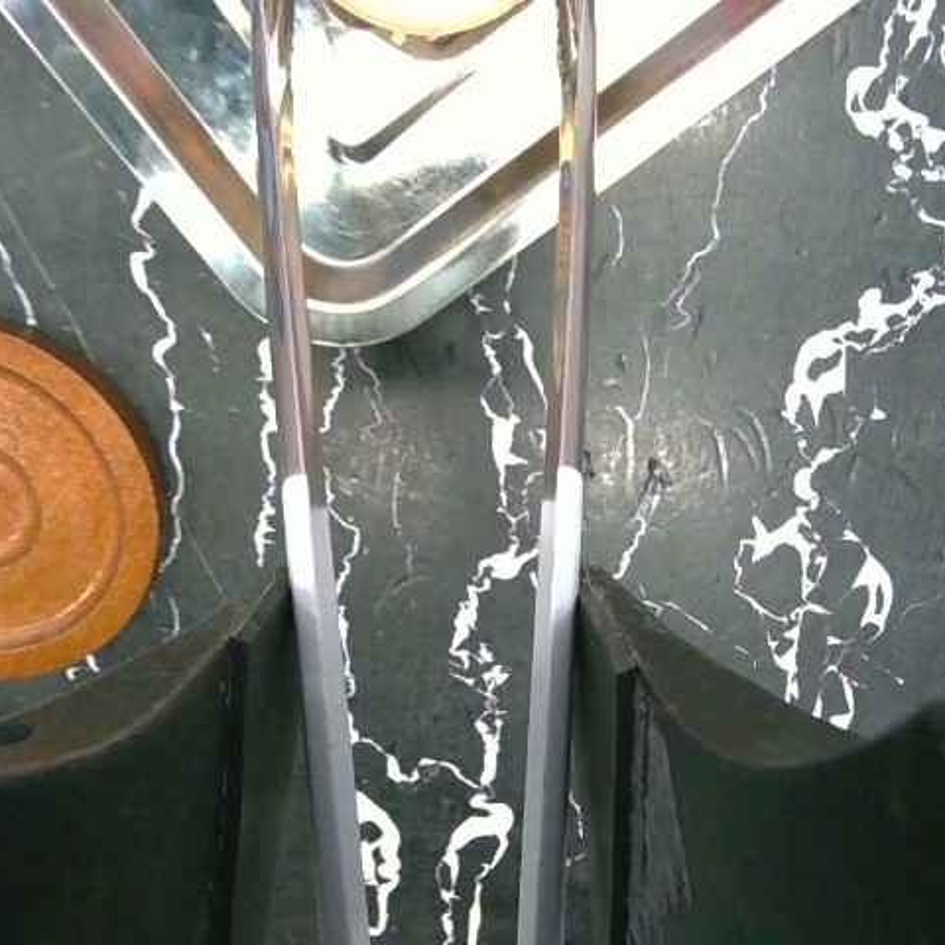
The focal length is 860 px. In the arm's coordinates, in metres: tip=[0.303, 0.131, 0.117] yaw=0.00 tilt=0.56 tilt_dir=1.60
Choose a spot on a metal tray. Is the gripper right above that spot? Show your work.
Metal tray: at (426, 113)
Where the gripper would land: (456, 432)
Error right in the image ≈ -0.006 m
Error up in the image ≈ 0.086 m
Image right, in the arm's axes = (cos(yaw), sin(yaw)) = (cos(0.00), sin(0.00)) = (1.000, 0.000)
Image up, in the arm's axes = (-sin(yaw), cos(yaw)) = (0.000, 1.000)
Move = error right · image right + error up · image up = -0.006 · (1.000, 0.000) + 0.086 · (0.000, 1.000) = (-0.006, 0.086) m
New position = tip + move = (0.303, 0.131) + (-0.006, 0.086) = (0.297, 0.217) m
Distance to move = √((-0.006)² + 0.086²) = 0.086 m
Lined up (within 0.02 m)? 0.086 ≥ 0.02, so no
